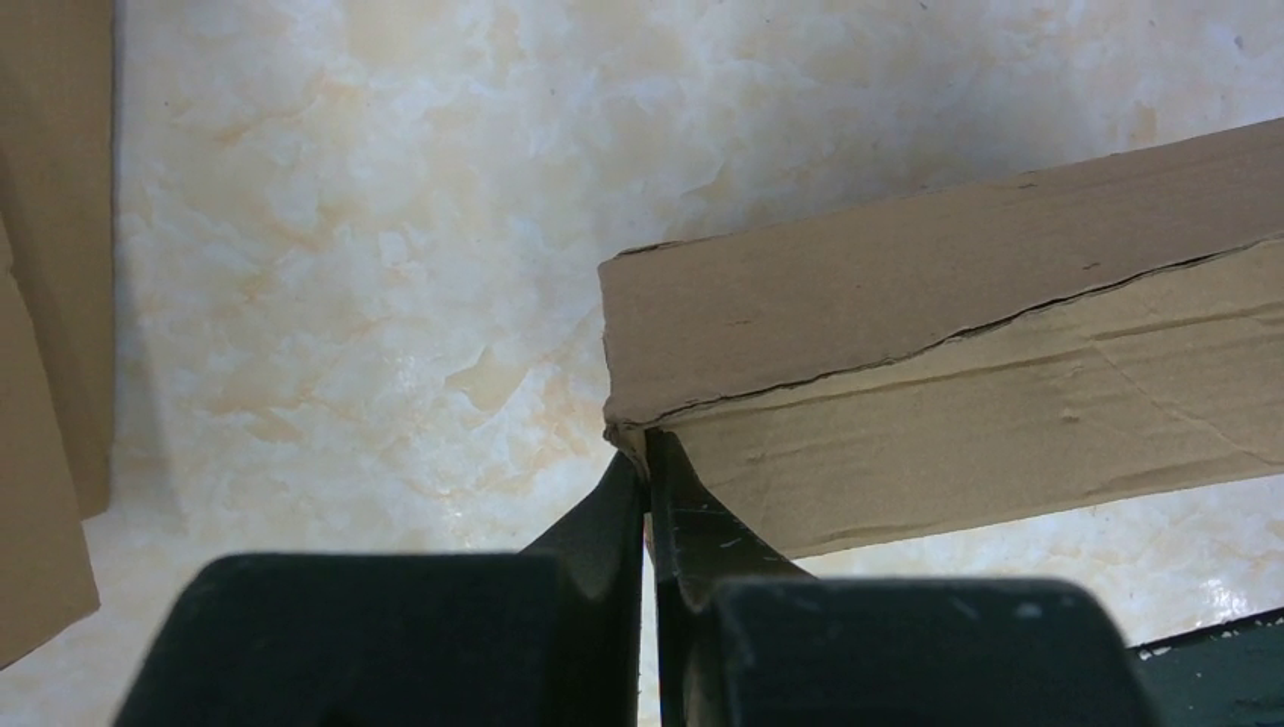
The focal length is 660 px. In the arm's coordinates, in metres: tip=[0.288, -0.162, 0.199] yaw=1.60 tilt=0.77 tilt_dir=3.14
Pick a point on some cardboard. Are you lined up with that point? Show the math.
Cardboard: at (978, 355)
Where the gripper would land if lowered straight down: (642, 364)
Gap right in the image ≈ 0.075 m
Gap up in the image ≈ 0.021 m
Image right, in the arm's axes = (cos(yaw), sin(yaw)) = (cos(1.60), sin(1.60)) = (-0.029, 1.000)
Image up, in the arm's axes = (-sin(yaw), cos(yaw)) = (-1.000, -0.029)
Move = gap right · image right + gap up · image up = 0.075 · (-0.029, 1.000) + 0.021 · (-1.000, -0.029) = (-0.023, 0.074) m
New position = tip + move = (0.288, -0.162) + (-0.023, 0.074) = (0.265, -0.088) m
Length of the move = √((-0.023)² + 0.074²) = 0.077 m
Lined up (within 0.02 m)? 0.077 ≥ 0.02, so no
